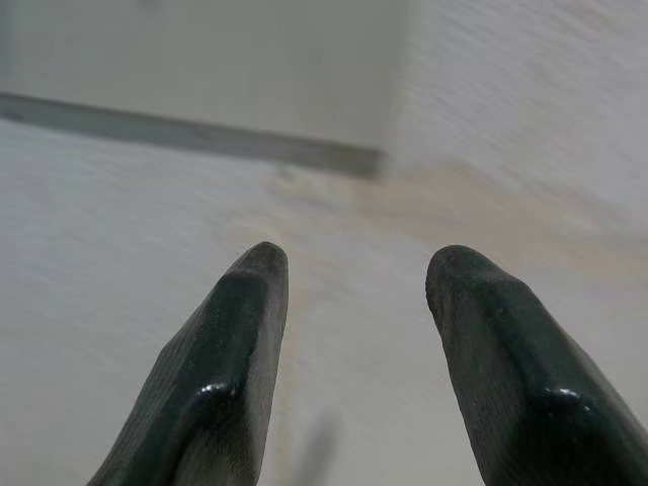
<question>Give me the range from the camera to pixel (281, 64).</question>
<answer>Roughly 122 mm.</answer>
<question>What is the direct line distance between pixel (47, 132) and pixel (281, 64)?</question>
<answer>About 95 mm.</answer>
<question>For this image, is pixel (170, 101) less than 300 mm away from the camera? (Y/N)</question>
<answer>Y.</answer>
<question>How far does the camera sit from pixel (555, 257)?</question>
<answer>Close to 143 mm.</answer>
